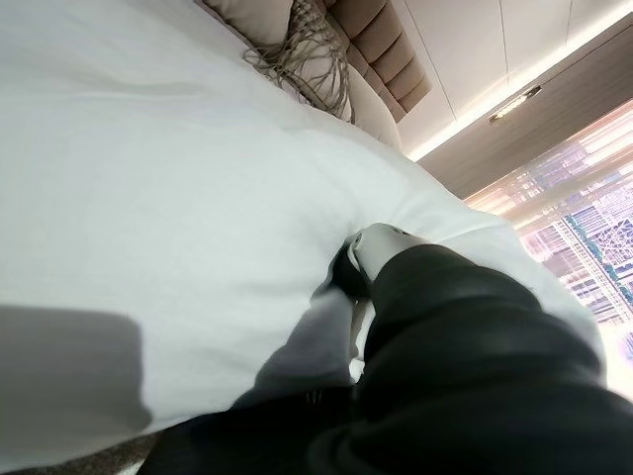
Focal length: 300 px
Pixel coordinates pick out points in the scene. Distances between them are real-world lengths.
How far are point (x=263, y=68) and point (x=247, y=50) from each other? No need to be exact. 6 cm
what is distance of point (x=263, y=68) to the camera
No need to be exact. 80 cm
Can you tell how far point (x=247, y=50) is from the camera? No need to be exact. 76 cm
